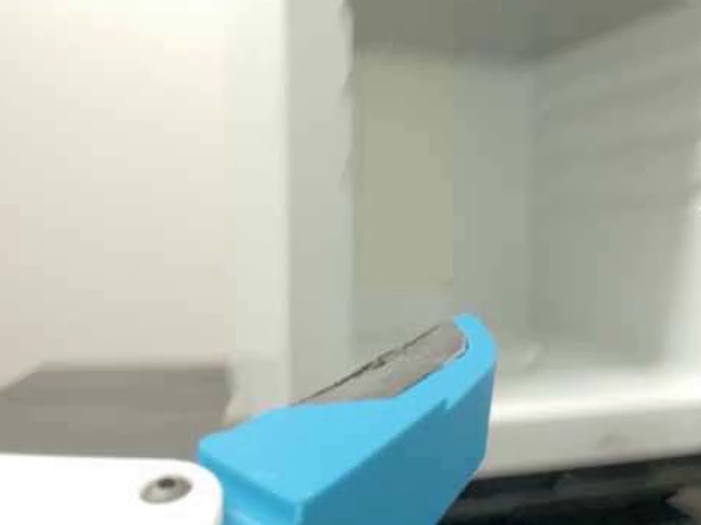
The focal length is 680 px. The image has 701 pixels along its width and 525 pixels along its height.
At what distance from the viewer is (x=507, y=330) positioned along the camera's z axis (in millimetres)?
706

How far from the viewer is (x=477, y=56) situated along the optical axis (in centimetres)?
66.8

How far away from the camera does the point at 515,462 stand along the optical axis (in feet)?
1.294

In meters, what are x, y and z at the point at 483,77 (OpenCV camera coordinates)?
(0.135, -0.187, 0.678)

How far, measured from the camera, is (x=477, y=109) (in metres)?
0.680

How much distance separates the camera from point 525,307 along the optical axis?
0.705m

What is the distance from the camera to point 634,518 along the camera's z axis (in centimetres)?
40.5

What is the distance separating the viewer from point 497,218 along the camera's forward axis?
69.3cm

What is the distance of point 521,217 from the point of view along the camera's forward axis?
0.699 meters

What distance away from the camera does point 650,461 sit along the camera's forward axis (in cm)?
41.0

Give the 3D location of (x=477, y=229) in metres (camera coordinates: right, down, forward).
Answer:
(0.131, -0.034, 0.691)

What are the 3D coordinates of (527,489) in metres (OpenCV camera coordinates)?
(0.106, 0.136, 0.405)
